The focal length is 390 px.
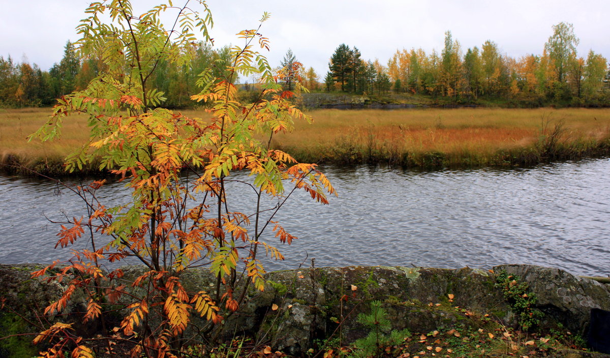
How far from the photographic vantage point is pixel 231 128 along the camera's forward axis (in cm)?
369

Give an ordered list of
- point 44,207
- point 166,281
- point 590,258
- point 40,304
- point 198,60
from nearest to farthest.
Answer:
1. point 166,281
2. point 40,304
3. point 590,258
4. point 44,207
5. point 198,60

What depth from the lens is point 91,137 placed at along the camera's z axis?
371 centimetres

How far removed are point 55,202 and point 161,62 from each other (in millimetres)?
11656

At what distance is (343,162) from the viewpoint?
21.0 metres

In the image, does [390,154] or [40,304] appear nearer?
[40,304]

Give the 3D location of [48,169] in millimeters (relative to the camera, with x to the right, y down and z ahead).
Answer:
(-11705, -428, 17844)

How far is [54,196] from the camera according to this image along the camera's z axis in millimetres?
14234

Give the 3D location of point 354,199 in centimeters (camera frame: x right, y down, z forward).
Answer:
(173, 73, 1385)

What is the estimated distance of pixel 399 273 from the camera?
559 centimetres

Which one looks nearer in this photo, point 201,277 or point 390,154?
point 201,277

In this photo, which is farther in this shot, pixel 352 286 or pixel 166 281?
pixel 352 286

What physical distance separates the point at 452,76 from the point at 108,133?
8226cm

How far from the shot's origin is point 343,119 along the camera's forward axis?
110 ft

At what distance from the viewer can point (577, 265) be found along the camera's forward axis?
26.5ft

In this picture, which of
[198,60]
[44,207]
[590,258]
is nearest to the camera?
[590,258]

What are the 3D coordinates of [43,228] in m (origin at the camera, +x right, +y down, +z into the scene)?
(-7.24, 1.36, 10.84)

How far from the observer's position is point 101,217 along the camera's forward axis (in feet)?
13.0

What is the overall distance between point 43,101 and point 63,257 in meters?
66.5

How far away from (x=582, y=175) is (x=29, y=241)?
776 inches

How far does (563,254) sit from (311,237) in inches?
226

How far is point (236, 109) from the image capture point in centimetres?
396

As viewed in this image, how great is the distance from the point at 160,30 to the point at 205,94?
0.99 metres
